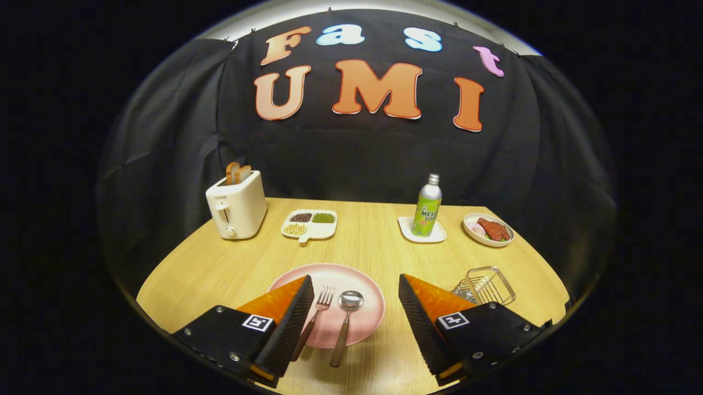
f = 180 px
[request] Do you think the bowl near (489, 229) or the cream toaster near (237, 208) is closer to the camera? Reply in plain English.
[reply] Going with the cream toaster.
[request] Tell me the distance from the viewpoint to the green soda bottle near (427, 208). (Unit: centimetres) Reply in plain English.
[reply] Depth: 41.3 cm.
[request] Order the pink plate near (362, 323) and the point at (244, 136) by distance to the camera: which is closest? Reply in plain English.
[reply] The pink plate near (362, 323) is closer.
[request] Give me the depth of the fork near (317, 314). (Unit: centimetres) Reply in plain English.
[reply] 23.6 cm or so.
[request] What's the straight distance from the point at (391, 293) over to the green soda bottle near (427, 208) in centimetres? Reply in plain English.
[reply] approx 24.1 cm
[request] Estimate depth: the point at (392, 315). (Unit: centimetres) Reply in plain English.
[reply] Roughly 24.1 cm from the viewpoint.
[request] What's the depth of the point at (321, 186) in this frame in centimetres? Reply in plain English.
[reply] Depth: 74.7 cm.
